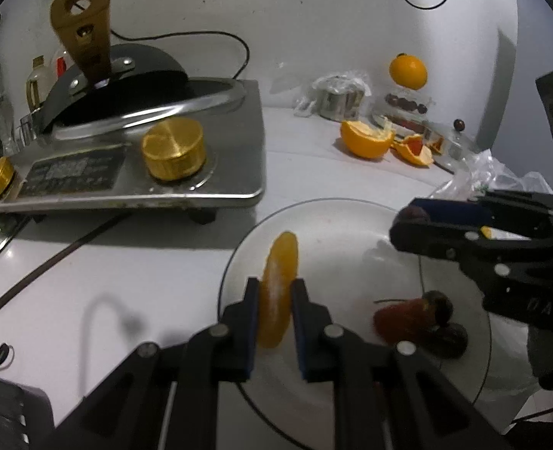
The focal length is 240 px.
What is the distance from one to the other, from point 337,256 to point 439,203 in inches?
3.38

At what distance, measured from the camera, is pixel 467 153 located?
34.2 cm

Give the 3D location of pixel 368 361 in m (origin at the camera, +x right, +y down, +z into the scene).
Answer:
(0.029, 0.043, 0.061)

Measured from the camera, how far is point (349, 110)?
479 mm

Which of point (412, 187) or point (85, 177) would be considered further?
point (412, 187)

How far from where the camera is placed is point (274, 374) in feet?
0.342

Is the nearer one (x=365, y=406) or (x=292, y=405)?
(x=365, y=406)

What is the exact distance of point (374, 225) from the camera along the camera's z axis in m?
0.187

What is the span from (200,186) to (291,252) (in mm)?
65

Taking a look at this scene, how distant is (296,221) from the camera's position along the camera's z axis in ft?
0.572

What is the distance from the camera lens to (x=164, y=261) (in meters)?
0.166

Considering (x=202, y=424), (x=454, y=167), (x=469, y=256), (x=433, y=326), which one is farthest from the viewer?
(x=454, y=167)

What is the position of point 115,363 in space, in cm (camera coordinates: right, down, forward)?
(-9.9, 8.5, 10.1)

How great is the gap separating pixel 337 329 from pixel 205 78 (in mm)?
438

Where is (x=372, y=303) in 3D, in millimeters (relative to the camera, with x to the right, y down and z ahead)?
(66, 54, 147)

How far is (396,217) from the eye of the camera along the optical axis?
0.429 feet

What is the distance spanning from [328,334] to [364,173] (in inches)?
10.96

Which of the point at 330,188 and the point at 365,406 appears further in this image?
the point at 330,188

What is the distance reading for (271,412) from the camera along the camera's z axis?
0.075 metres

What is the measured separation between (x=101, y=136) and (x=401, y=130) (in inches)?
22.46

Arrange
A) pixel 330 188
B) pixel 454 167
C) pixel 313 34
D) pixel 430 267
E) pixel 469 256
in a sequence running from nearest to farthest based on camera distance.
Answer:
pixel 469 256 < pixel 430 267 < pixel 330 188 < pixel 454 167 < pixel 313 34

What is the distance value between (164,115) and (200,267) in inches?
5.57

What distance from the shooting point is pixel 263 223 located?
15.7 cm
